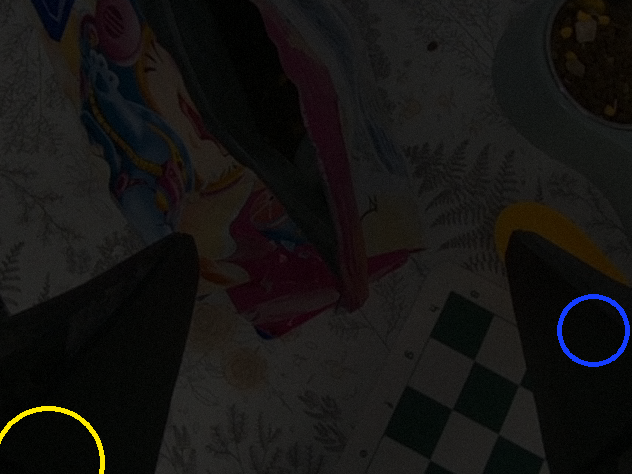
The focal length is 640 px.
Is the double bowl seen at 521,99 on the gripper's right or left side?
Right.
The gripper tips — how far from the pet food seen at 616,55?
42.2 cm.
